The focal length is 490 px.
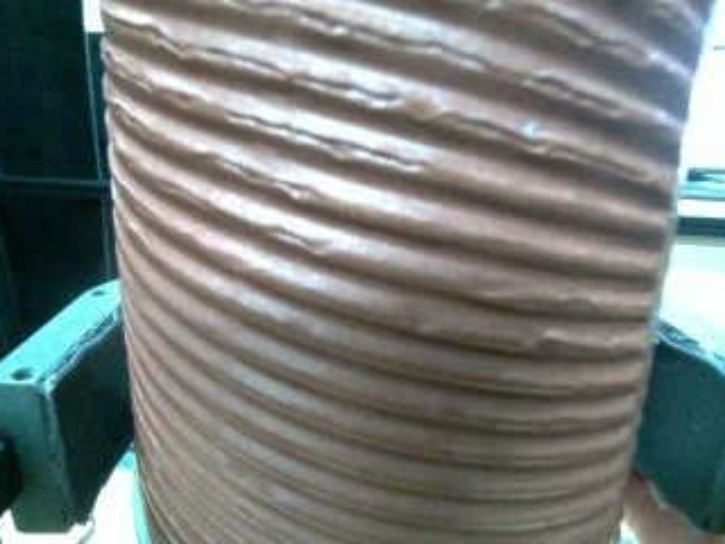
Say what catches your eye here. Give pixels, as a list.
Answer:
- brown ribbed paper cup [388, 273]

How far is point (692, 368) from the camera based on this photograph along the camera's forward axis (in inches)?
2.83

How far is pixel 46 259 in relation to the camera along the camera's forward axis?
1.177 m

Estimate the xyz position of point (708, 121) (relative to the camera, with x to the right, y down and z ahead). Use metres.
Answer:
(1.073, -0.470, 1.616)

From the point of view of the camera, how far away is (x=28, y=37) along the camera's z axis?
1.036 metres

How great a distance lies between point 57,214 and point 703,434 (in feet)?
4.357

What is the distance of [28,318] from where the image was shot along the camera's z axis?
48.82 inches

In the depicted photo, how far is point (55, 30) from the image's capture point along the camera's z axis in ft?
3.421

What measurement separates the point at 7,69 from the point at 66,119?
0.508 feet

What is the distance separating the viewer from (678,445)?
0.075m

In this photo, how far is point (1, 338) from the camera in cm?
118.6

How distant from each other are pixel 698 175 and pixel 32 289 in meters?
1.958

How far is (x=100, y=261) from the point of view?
45.86 inches

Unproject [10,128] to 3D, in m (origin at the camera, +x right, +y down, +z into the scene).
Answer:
(-0.831, -0.341, 1.092)
